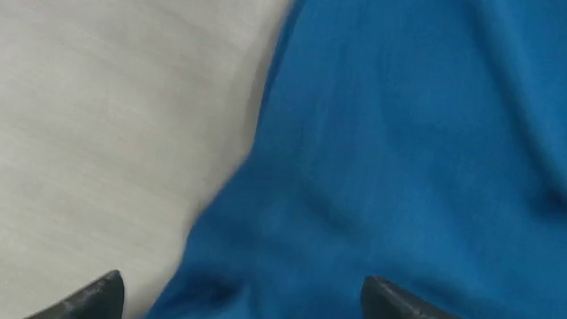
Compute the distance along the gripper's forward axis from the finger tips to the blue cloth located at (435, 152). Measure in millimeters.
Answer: 77 millimeters
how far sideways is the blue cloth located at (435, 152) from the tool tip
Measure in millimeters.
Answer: right by 87 millimeters
